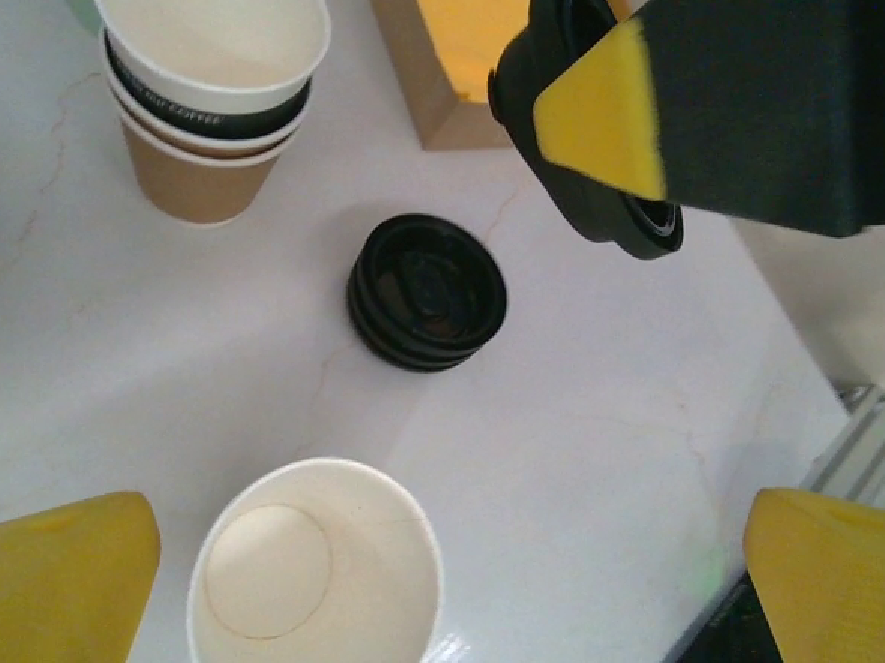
* **gripper lateral delta to the cup at pixel x=317, y=575 (inches):** 2.6 to the left
* **the cup at pixel x=317, y=575 vertical offset from gripper line, end-effector frame (inches):** 7.2 down
